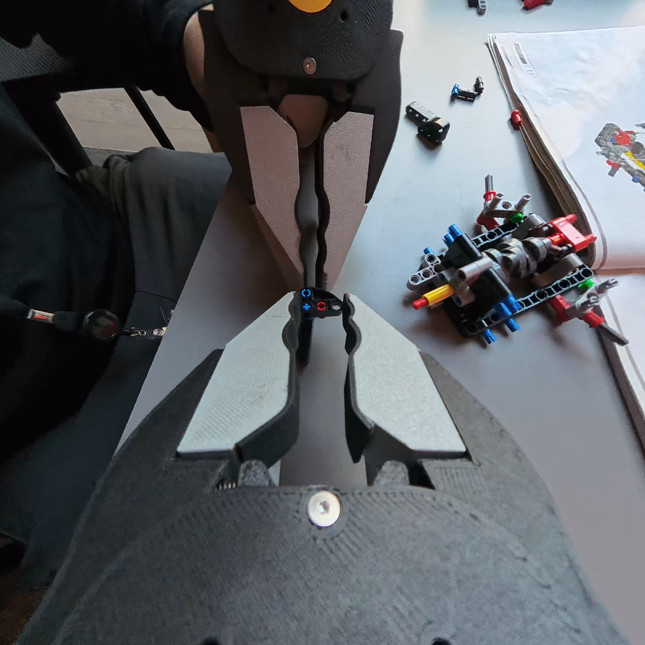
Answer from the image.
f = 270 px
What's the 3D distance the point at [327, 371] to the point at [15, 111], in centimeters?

32.2 centimeters

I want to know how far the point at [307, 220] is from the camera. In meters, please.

0.202 meters

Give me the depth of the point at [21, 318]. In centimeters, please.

19.7 centimeters

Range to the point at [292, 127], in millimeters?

128 millimeters

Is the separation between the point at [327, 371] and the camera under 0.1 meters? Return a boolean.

false

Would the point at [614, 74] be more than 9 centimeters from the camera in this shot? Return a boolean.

true

